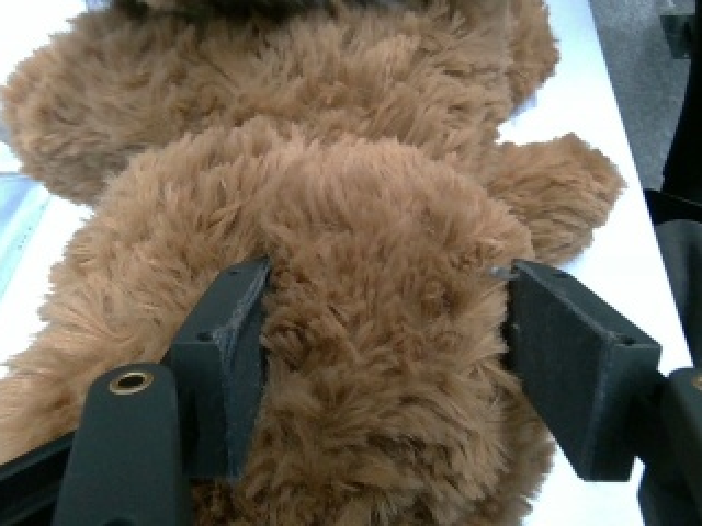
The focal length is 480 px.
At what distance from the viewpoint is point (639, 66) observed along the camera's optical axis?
1139 mm

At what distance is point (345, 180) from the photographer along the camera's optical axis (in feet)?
0.326

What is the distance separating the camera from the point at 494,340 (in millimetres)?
95

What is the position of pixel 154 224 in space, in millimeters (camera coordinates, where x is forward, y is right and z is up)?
(101, -42, 8)

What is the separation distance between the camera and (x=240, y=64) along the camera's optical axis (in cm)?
14.8

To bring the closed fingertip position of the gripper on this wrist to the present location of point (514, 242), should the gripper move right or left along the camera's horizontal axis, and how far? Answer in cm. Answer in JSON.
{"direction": "right", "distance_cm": 2.5}

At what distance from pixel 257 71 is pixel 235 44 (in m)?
0.012

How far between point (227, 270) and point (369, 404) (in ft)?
0.123

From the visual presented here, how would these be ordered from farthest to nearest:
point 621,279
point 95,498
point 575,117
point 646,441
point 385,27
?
point 575,117, point 621,279, point 385,27, point 646,441, point 95,498

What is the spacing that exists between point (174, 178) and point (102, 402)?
0.057 meters

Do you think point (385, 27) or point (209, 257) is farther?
point (385, 27)

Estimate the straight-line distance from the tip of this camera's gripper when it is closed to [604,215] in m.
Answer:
0.108

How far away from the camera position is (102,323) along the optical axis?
93 millimetres

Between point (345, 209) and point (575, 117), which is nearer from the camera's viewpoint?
point (345, 209)

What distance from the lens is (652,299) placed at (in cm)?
19.2

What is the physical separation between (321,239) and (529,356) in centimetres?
4.6

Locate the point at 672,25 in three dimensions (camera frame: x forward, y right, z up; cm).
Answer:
(120.3, 81.6, 60.5)

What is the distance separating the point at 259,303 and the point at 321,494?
0.037 meters

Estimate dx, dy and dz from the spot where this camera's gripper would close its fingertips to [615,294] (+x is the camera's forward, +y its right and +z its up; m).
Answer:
(0.080, 0.099, -0.005)

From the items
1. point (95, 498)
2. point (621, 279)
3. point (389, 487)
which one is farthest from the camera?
point (621, 279)

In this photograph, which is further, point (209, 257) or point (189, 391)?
point (209, 257)

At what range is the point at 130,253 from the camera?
0.327ft

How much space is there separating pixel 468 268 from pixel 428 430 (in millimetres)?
32

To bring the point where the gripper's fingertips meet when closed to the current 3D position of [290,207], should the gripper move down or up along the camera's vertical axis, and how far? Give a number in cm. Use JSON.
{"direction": "up", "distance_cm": 1.9}

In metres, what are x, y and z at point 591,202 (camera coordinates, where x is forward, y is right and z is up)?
(0.171, 0.087, 0.022)

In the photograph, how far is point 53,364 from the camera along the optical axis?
0.092 meters

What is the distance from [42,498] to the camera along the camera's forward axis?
0.060 m
